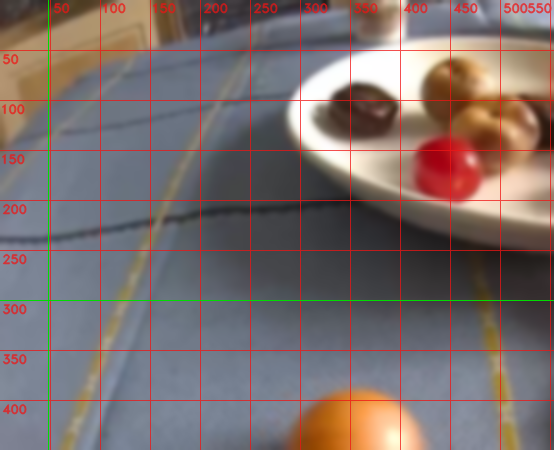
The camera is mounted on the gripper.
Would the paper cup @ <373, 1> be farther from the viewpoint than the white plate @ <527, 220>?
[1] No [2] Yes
[2]
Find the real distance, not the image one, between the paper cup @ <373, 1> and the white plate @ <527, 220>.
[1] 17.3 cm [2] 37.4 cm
[2]
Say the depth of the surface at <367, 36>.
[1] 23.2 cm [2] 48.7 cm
[2]
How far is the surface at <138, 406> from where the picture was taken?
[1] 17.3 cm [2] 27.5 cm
[1]
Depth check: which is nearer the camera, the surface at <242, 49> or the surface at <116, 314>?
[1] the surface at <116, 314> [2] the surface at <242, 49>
[1]
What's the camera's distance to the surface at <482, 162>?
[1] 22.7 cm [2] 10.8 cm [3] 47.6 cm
[1]
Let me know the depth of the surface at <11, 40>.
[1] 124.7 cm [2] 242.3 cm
[1]
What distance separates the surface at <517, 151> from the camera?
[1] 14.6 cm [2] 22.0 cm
[2]
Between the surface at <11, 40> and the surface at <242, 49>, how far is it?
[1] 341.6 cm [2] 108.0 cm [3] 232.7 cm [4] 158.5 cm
[2]
